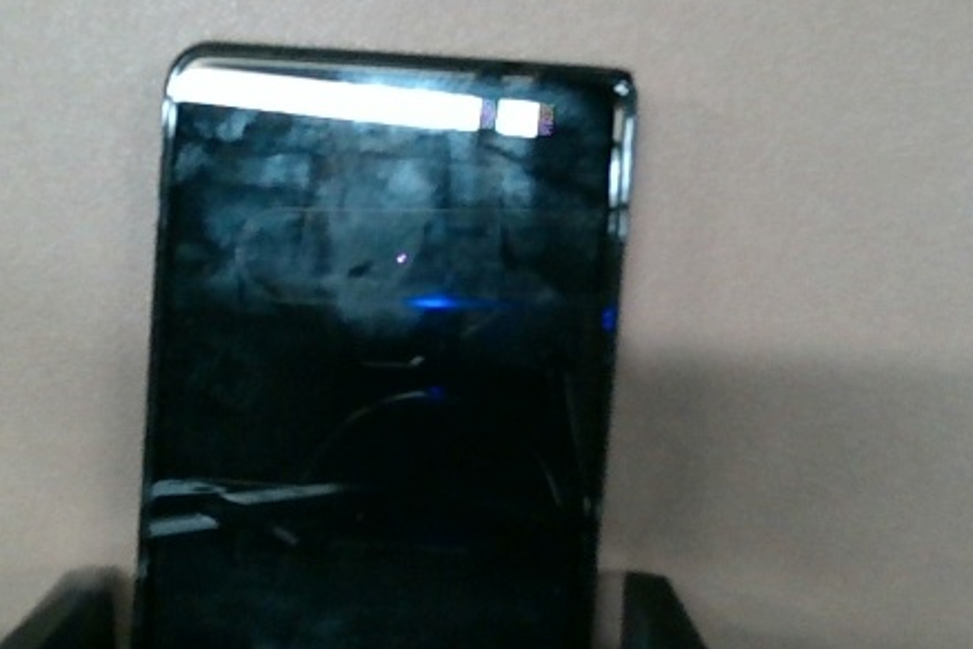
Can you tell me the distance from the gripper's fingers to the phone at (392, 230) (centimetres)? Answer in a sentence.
Right now, the phone at (392, 230) is 8 centimetres from the gripper tips.

